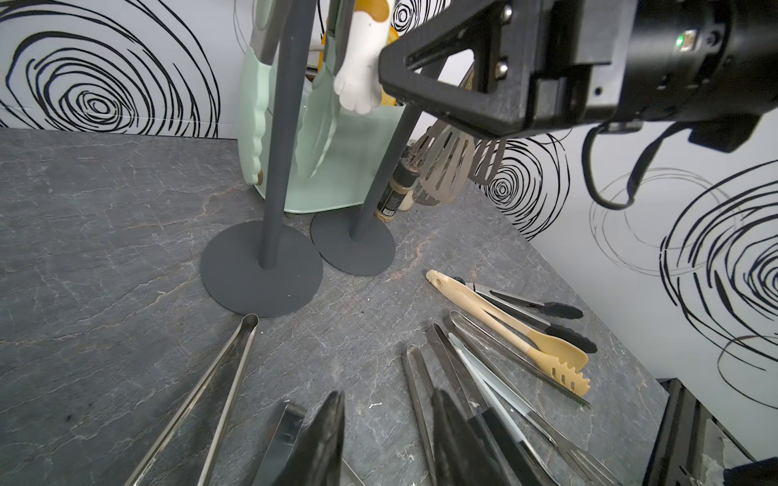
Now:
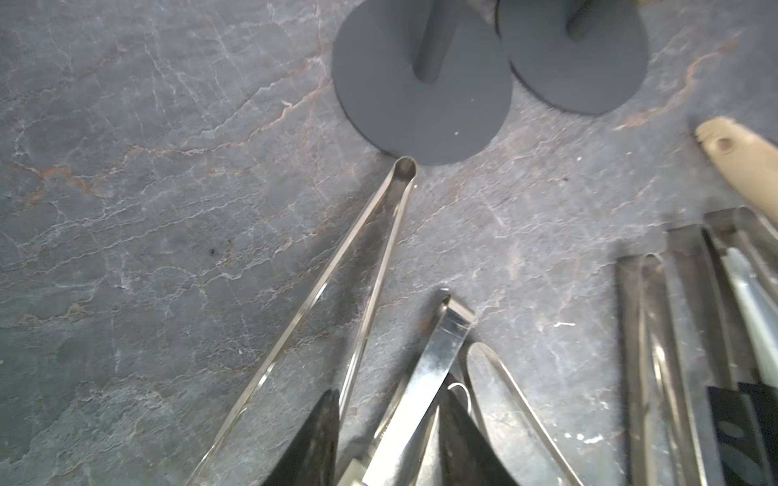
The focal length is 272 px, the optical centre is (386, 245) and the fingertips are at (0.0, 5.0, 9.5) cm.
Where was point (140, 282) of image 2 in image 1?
out of view
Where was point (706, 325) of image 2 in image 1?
[454, 381]
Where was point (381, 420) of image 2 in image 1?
out of view
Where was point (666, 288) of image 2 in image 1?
[425, 363]
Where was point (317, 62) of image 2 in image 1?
[188, 265]
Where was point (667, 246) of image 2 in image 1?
[427, 340]
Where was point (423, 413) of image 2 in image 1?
out of view
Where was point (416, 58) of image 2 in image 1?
[259, 256]
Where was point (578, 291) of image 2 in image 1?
[380, 380]
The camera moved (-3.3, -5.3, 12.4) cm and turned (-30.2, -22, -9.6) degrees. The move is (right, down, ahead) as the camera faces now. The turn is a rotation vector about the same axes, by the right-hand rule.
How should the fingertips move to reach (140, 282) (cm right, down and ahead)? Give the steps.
Same point in image 1: out of view, so can't triangulate
Estimated depth ≈ 16.7 cm
Right of the camera ≈ -15.1 cm
Down from the camera ≈ 2.1 cm
Offset = (right, down, depth) - fingertips = (-15.1, 2.1, 16.7) - (0.0, 5.0, 9.5) = (-15.1, -2.9, 7.2) cm
Between the fingers? no
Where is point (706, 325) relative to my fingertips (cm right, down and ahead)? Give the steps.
Same point in image 1: (454, 381)
Lens distortion: small
Corrected for the turn = (454, 381) rotated by (30.2, 22, 9.6) degrees = (553, 254)
Parallax in x = 553 - 706 = -153 px
Pixels from centre = 553 - 386 = 167 px
Depth = (focal length · move right - pixels from centre · move ahead) / parallax = (272 · (-3.3) - 167 · 12.4) / (-153) = (-897.6 - 2070.8) / (-153) = -2968.4 / (-153) = 19.4 cm
Right of the camera ≈ 22.9 cm
Down from the camera ≈ 5.3 cm
Offset = (right, down, depth) - fingertips = (22.9, 5.3, 19.4) - (0.0, 5.0, 9.5) = (22.9, 0.3, 9.9) cm
Between the fingers? no
